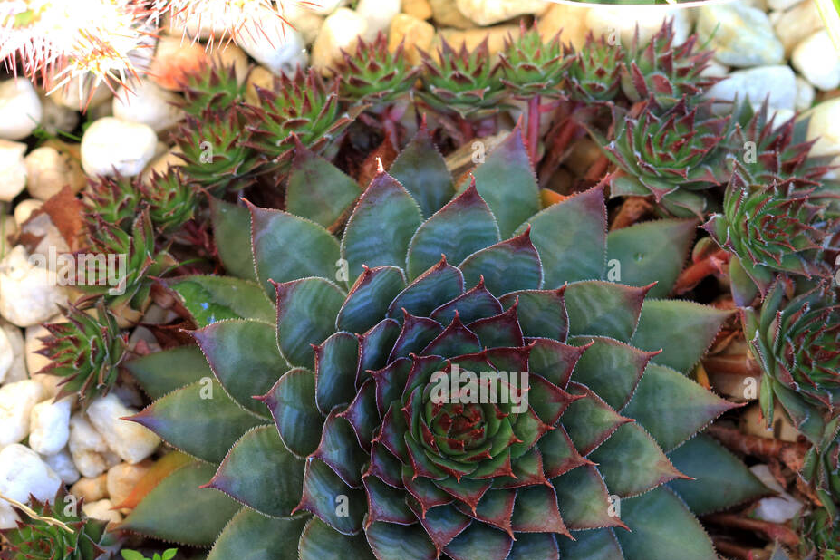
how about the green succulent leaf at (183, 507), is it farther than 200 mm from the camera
Yes
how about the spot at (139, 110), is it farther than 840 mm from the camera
No
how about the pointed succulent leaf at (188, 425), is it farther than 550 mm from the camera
No
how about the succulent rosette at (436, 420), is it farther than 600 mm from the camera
No
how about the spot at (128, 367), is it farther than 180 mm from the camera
Yes
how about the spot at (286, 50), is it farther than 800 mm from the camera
No
